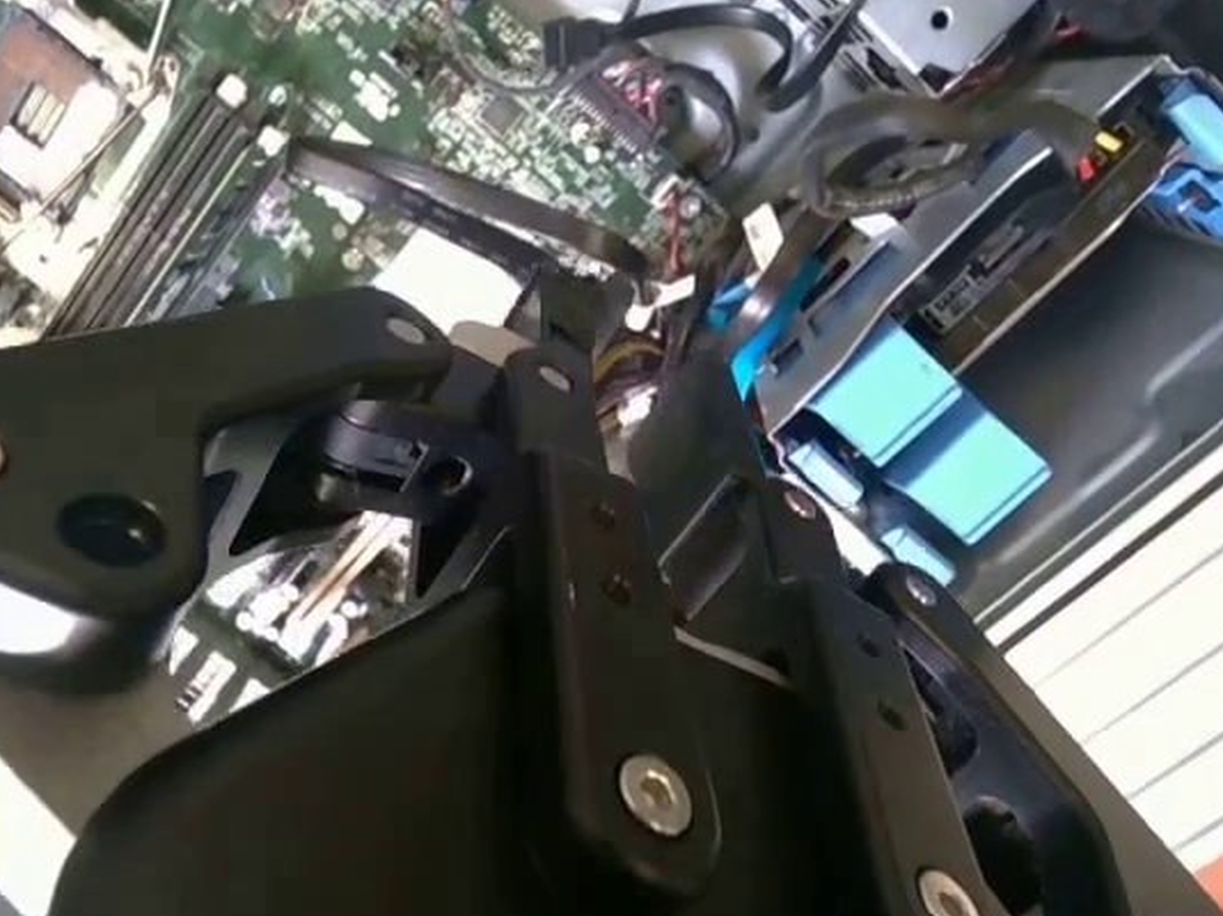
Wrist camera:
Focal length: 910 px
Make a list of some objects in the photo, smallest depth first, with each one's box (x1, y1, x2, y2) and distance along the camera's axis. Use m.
- black cable: [799, 94, 1099, 220]; 0.178 m
- black cable: [289, 137, 655, 282]; 0.200 m
- black cable: [607, 5, 795, 94]; 0.296 m
- black cable: [650, 60, 742, 183]; 0.304 m

